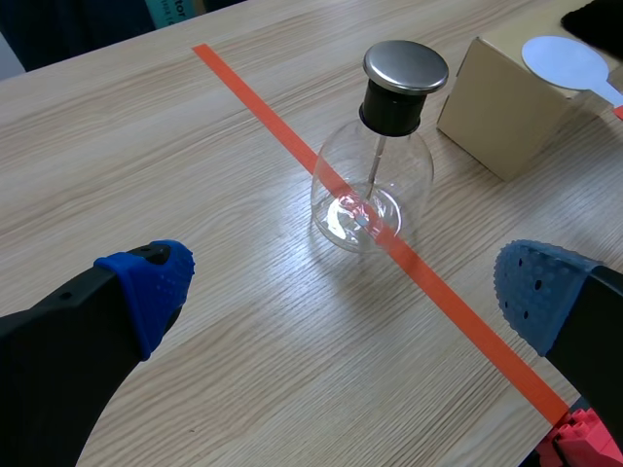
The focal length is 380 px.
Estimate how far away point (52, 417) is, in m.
0.069
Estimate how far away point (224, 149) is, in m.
0.381
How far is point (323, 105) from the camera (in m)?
0.420
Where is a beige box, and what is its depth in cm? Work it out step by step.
Pixel: (502, 112)
Endpoints: (487, 32), (559, 124)
Span in pixels = √((559 - 487)² + (124 - 32)²) = 117 px
True span ≈ 9.8 cm
Depth = focal length · true span / span in pixels = 380 · 9.8 / 117 = 31.8 cm
